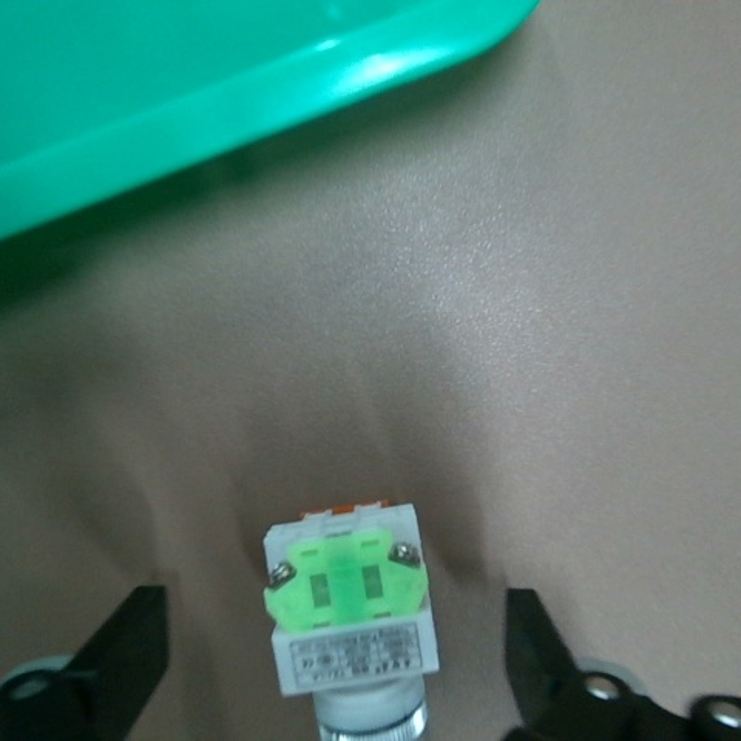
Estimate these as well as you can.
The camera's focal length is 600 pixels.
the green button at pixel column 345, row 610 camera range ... 13 cm
